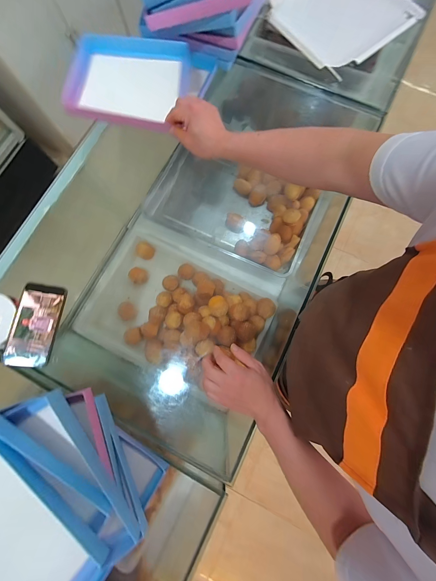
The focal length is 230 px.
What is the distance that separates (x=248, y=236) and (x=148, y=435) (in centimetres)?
68.7

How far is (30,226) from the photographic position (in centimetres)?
53.0

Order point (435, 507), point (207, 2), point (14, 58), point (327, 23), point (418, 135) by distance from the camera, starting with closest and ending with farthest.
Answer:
point (435, 507)
point (418, 135)
point (207, 2)
point (327, 23)
point (14, 58)

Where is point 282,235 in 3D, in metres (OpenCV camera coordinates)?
(0.226, -0.194, 0.799)

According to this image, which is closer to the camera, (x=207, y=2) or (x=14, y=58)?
(x=207, y=2)

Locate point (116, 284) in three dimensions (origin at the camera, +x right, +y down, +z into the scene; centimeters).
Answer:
(-35.6, -2.4, 82.0)

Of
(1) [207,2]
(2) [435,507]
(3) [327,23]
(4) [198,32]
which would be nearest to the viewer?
(2) [435,507]

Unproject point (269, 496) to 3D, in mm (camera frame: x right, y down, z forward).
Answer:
(273, 1090, 1246)

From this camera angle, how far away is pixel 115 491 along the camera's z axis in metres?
0.332

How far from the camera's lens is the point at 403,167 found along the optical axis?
0.869ft

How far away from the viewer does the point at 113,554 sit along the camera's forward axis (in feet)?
1.000

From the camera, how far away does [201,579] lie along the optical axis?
1173 mm

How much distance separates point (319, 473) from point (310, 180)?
46.8 centimetres

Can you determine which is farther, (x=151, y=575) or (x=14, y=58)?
(x=14, y=58)

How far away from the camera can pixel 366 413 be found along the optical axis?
8.75 inches

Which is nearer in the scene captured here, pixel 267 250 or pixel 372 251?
pixel 267 250

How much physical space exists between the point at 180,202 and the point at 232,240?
257 millimetres

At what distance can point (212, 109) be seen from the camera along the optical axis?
428mm

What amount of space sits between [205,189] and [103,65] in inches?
17.37

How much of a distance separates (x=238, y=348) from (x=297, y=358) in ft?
0.388

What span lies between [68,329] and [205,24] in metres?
0.933

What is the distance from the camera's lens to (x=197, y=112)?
1.369ft

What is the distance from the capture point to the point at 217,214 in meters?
0.878
